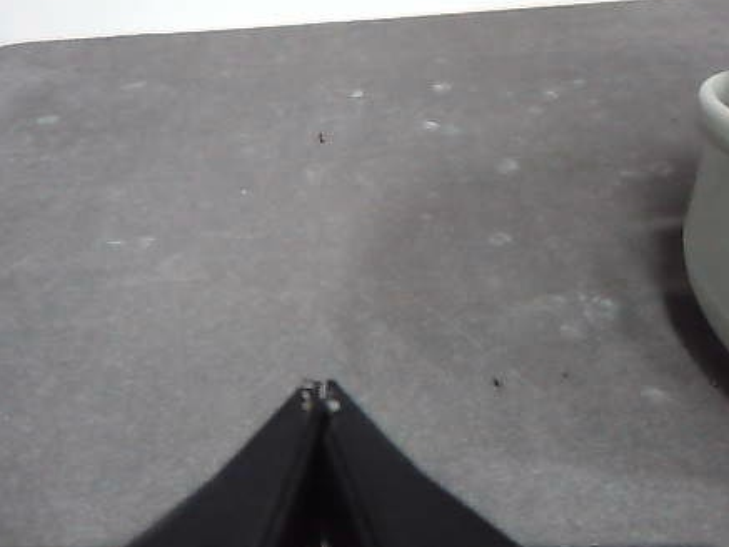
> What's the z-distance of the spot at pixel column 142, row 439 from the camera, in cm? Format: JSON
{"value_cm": 28.9}
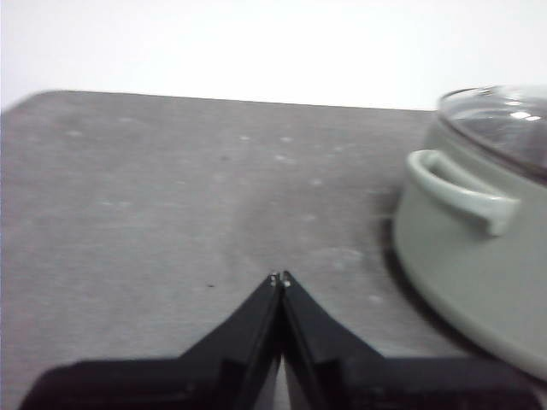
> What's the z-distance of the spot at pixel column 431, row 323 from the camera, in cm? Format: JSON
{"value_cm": 29.6}
